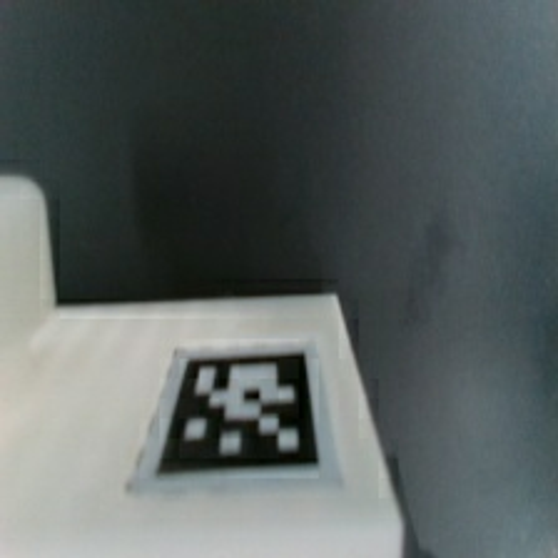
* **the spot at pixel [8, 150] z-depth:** 3.1 inches
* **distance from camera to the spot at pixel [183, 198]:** 3.2 inches
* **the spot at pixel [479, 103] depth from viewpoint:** 3.1 inches
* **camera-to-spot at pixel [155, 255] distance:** 3.2 inches
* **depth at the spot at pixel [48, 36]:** 2.9 inches
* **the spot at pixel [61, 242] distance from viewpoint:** 3.2 inches
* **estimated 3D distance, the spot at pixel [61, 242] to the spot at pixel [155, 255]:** 0.8 inches
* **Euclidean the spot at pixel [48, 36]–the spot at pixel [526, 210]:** 3.8 inches
